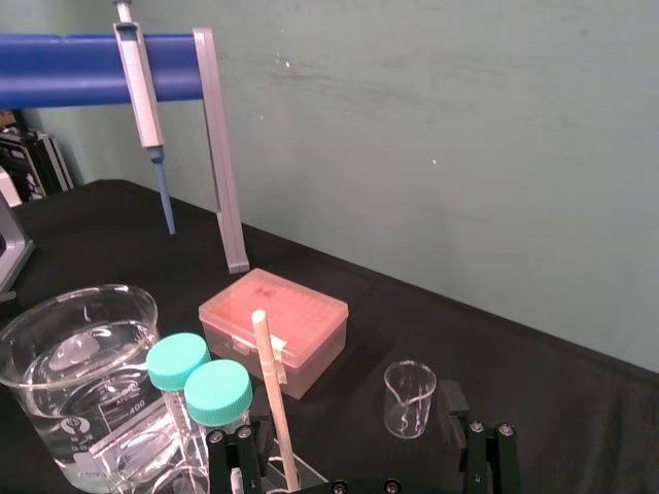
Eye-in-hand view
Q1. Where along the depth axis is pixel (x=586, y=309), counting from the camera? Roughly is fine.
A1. 67 cm

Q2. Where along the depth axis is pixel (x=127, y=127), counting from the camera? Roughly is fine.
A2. 121 cm

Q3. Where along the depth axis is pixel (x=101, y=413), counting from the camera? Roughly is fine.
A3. 24 cm

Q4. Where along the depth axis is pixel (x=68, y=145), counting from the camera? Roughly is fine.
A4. 149 cm

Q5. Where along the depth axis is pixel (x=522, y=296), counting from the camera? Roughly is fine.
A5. 72 cm

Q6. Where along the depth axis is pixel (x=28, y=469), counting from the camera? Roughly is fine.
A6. 30 cm

